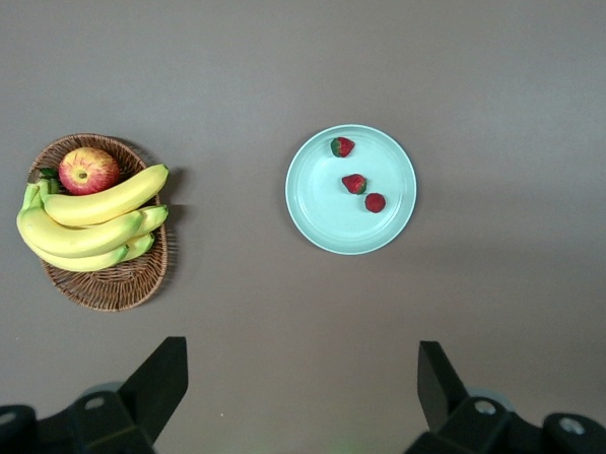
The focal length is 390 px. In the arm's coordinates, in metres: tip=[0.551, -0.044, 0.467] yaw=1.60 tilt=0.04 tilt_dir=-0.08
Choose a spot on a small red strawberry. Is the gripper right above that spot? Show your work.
Small red strawberry: pixel (355, 182)
Where the gripper would land: (323, 216)
Offset right in the image ≈ 0.051 m
Offset up in the image ≈ 0.054 m
Image right, in the arm's axes = (cos(yaw), sin(yaw)) = (cos(1.60), sin(1.60)) = (-0.029, 1.000)
Image up, in the arm's axes = (-sin(yaw), cos(yaw)) = (-1.000, -0.029)
Move = offset right · image right + offset up · image up = 0.051 · (-0.029, 1.000) + 0.054 · (-1.000, -0.029) = (-0.055, 0.049) m
Target = tip + move = (0.551, -0.044) + (-0.055, 0.049) = (0.496, 0.005) m
Length of the move = √((-0.055)² + 0.049²) = 0.074 m
Lined up (within 0.02 m)? 0.074 ≥ 0.02, so no
